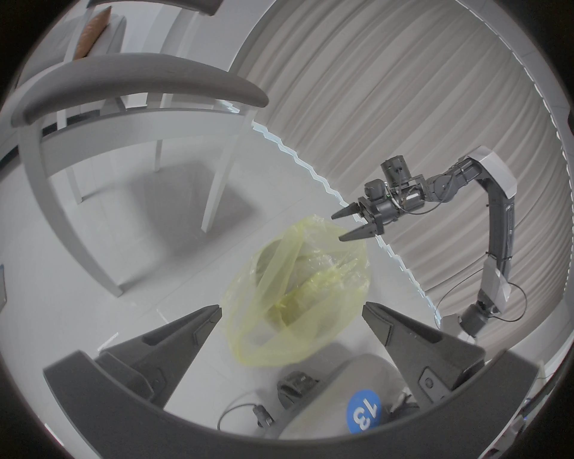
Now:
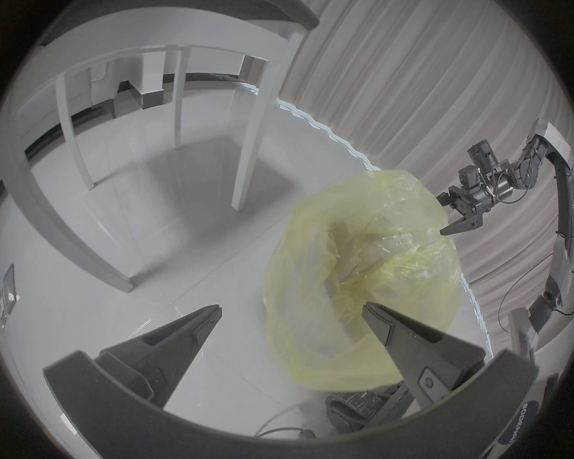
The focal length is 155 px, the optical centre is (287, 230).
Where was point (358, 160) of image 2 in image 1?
[319, 184]
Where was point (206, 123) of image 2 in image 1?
[182, 146]
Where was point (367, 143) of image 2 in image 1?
[329, 168]
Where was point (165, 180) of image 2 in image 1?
[145, 202]
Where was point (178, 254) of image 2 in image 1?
[158, 267]
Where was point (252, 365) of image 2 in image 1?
[216, 355]
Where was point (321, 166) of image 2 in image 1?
[282, 191]
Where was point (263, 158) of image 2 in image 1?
[231, 185]
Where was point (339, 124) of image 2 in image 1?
[305, 149]
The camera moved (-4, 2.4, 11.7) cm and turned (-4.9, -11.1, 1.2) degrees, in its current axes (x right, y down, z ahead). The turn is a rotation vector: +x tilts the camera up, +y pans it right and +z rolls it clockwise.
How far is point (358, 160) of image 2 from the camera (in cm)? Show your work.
In image 1: (319, 184)
Lens distortion: too large to triangulate
Depth ≈ 113.7 cm
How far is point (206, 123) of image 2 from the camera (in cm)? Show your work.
In image 1: (182, 146)
Lens distortion: too large to triangulate
Depth ≈ 62.0 cm
